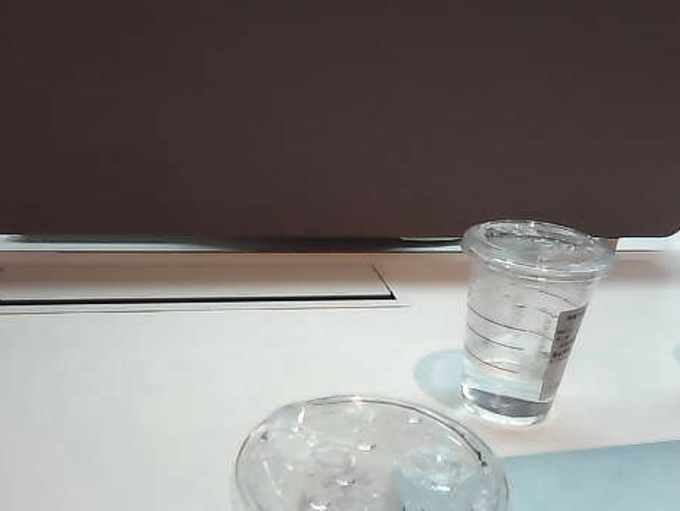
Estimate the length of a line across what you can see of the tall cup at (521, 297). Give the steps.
True span ≈ 14.3 cm
Edges: (482, 415), (546, 223)
Apparent span = √((546 - 482)² + (415 - 223)²) = 202 px
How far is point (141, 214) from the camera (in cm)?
69.8
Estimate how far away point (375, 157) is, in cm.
70.8
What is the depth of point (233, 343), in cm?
54.6
